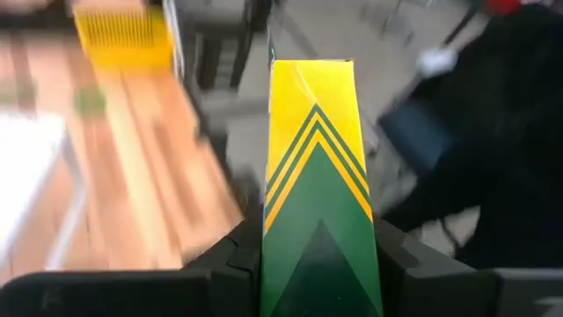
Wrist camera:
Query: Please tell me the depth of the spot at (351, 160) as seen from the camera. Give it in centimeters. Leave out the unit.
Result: 8.0
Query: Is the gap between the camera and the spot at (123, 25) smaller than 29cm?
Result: No.
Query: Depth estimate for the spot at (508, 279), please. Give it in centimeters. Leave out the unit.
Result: 3.5
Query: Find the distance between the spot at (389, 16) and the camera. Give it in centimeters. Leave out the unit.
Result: 349.2
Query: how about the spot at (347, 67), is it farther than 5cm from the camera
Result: Yes.
